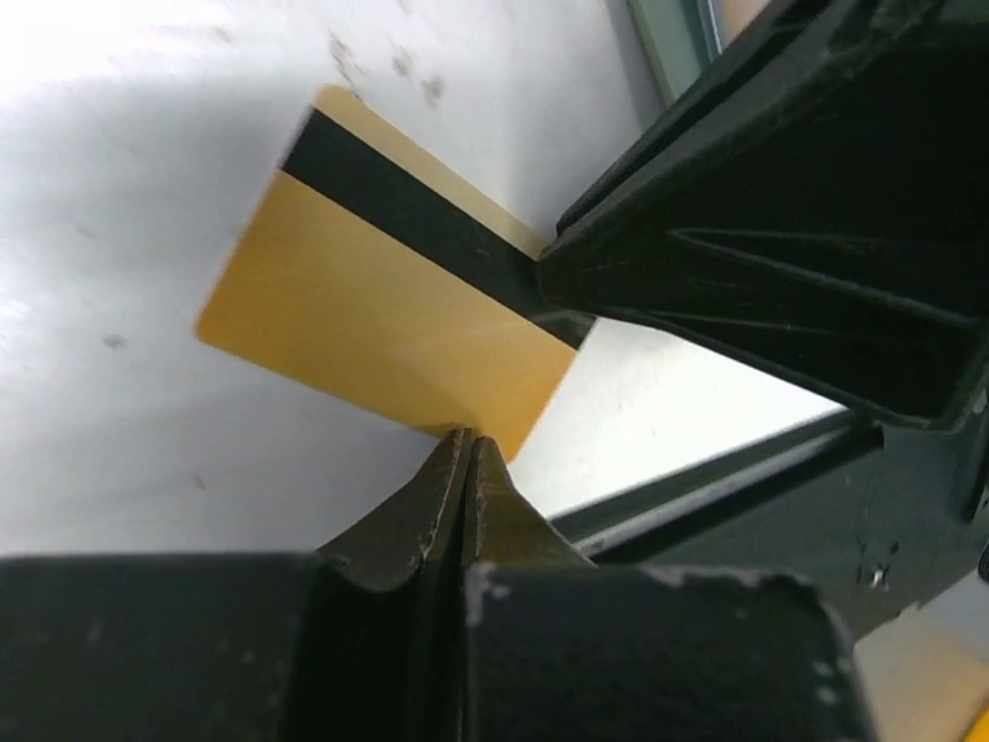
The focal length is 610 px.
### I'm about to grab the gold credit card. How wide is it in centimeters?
5.3 cm

